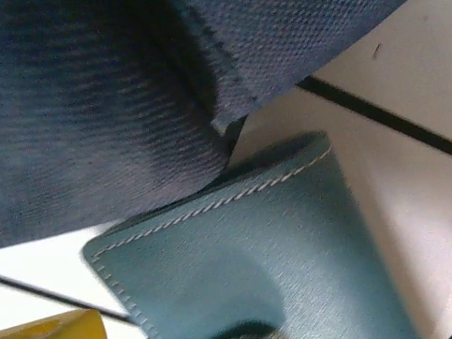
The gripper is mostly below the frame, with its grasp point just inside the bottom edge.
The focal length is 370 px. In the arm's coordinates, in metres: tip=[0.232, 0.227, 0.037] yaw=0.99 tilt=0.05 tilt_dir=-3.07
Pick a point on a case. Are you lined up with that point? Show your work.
Case: pixel (286, 271)
Going straight down, the gripper lands at: (285, 304)
Error right in the picture ≈ 0.000 m
Error up in the picture ≈ 0.011 m
Picture right, in the arm's axes = (cos(yaw), sin(yaw)) = (cos(0.99), sin(0.99)) = (0.549, 0.836)
Picture up, in the arm's axes = (-sin(yaw), cos(yaw)) = (-0.836, 0.549)
Move = error right · picture right + error up · picture up = 0.000 · (0.549, 0.836) + 0.011 · (-0.836, 0.549) = (-0.009, 0.006) m
Target = tip + move = (0.232, 0.227) + (-0.009, 0.006) = (0.223, 0.233) m
Length of the move = √((-0.009)² + 0.006²) = 0.011 m
Lined up (within 0.02 m)? 0.011 < 0.02, so yes
